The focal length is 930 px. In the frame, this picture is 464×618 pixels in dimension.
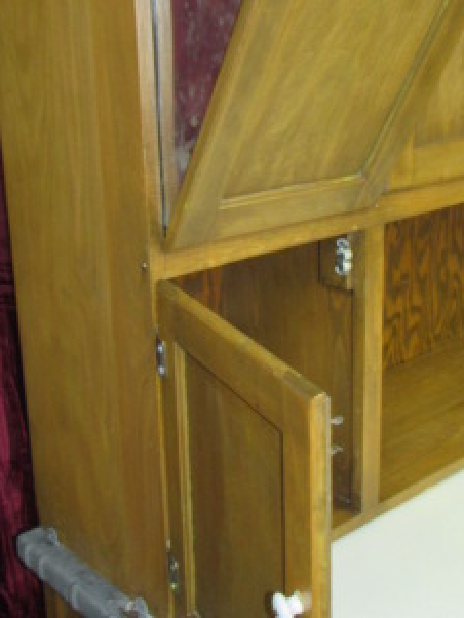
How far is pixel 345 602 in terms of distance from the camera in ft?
3.69

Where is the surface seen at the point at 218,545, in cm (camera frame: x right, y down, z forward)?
(-1, 23, 91)

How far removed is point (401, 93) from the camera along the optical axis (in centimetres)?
103

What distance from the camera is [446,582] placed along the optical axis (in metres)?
1.16

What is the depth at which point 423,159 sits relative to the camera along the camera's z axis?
115 centimetres

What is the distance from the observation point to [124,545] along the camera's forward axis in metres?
1.10

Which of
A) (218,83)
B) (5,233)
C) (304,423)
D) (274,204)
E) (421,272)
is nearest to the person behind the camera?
(304,423)

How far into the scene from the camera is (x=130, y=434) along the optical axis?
1021 mm

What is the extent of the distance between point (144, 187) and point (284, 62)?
18cm

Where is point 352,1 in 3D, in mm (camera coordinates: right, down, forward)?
(114, -293, 870)

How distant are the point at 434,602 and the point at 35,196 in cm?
67

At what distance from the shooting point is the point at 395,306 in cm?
168

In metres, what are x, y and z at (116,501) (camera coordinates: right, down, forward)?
(-0.13, 0.22, 1.08)

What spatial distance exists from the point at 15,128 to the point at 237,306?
43 cm

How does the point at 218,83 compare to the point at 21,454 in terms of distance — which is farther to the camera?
the point at 21,454

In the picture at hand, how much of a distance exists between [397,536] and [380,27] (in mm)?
665

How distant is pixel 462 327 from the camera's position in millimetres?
1834

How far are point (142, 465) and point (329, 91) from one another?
0.44 meters

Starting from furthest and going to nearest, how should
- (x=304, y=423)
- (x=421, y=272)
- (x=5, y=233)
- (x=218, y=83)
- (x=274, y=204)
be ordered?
(x=421, y=272) → (x=5, y=233) → (x=274, y=204) → (x=218, y=83) → (x=304, y=423)

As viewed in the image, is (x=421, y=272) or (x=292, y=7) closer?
(x=292, y=7)

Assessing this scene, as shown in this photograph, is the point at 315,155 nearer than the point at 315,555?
No

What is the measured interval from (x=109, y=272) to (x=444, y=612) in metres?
0.56

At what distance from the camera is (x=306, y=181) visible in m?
1.02
